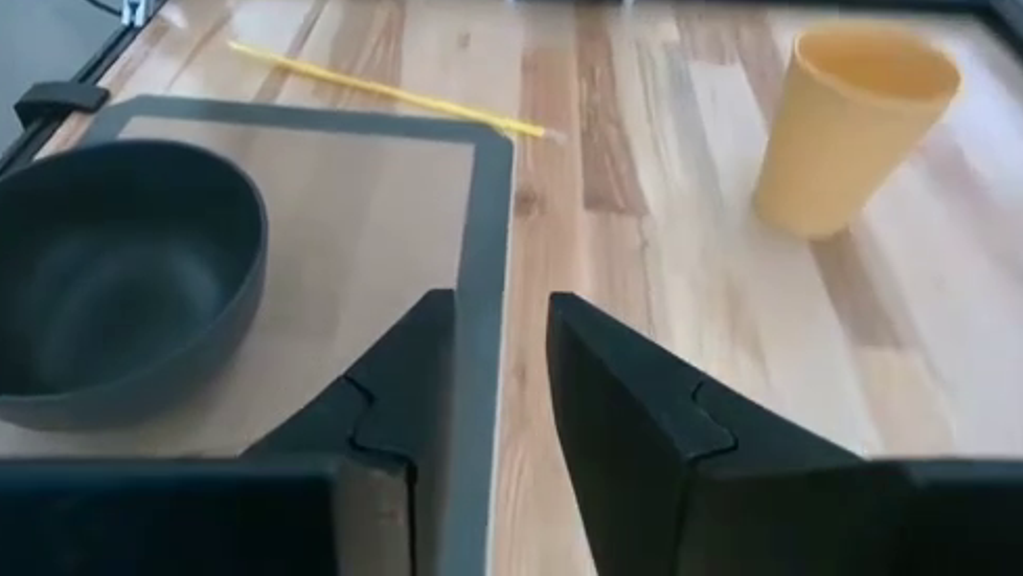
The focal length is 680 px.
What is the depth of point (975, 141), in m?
0.478
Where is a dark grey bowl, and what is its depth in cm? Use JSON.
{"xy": [82, 285], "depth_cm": 34.4}
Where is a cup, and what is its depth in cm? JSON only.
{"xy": [844, 107], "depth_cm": 33.6}
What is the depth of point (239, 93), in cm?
50.7
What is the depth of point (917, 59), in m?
0.361
